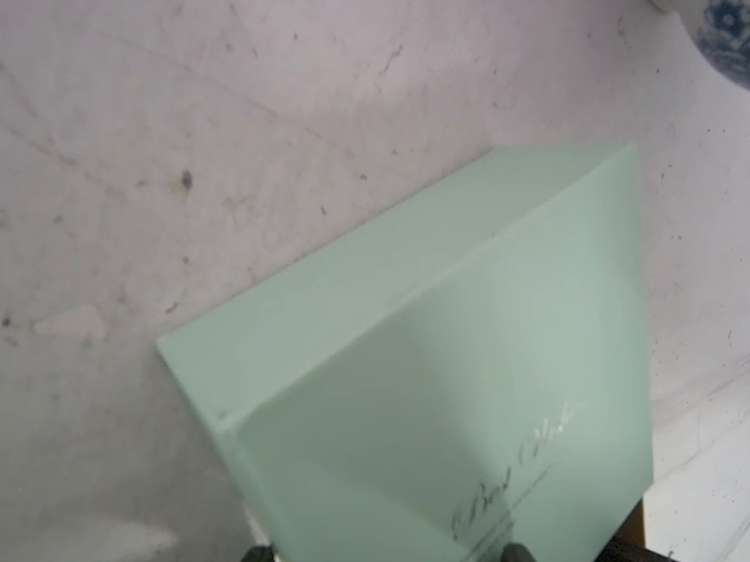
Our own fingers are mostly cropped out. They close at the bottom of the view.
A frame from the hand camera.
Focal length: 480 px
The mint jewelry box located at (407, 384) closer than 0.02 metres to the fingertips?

no

